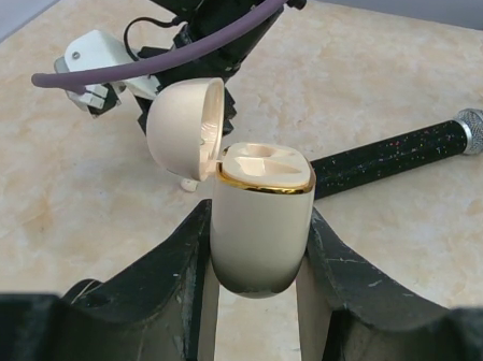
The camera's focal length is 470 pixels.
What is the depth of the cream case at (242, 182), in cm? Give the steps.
True span: about 5.1 cm
Edge pixels: (188, 81), (294, 278)
Span in the image = sqrt((294 - 188)^2 + (278 - 81)^2) = 224 px
Depth = focal length * true span / span in the image = 470 * 5.1 / 224 = 10.7 cm
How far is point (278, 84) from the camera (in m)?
0.616
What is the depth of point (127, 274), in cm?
8.8
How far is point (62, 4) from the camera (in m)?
0.759
